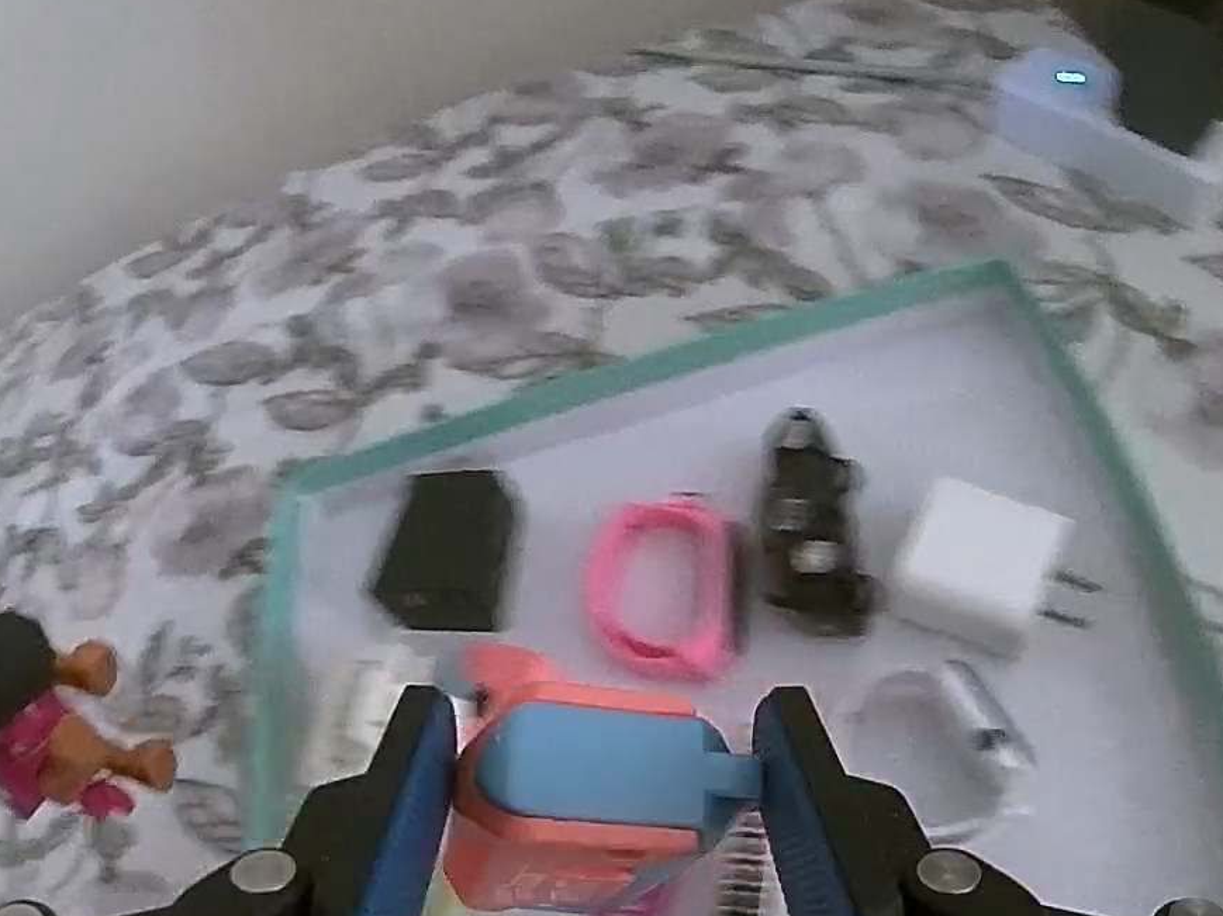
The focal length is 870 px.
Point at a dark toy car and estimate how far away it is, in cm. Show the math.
Pixel: (812, 531)
Endpoints: (802, 409), (822, 635)
Size in pixels = √((822 - 802)² + (635 - 409)²) = 227 px
Real size ≈ 6.9 cm
Distance = focal length · real size / size in pixels = 870 · 6.9 / 227 = 26.4 cm
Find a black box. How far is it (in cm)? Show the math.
Pixel: (446, 573)
Endpoints: (431, 632), (456, 468)
Size in pixels = √((456 - 431)² + (632 - 468)²) = 166 px
Real size ≈ 5.9 cm
Distance = focal length · real size / size in pixels = 870 · 5.9 / 166 = 30.9 cm
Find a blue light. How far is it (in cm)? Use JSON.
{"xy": [1066, 87], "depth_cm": 31.4}
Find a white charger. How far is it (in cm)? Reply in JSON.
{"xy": [981, 566], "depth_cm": 22.3}
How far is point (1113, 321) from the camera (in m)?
0.279
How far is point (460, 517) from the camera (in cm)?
29.4
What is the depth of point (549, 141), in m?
0.454
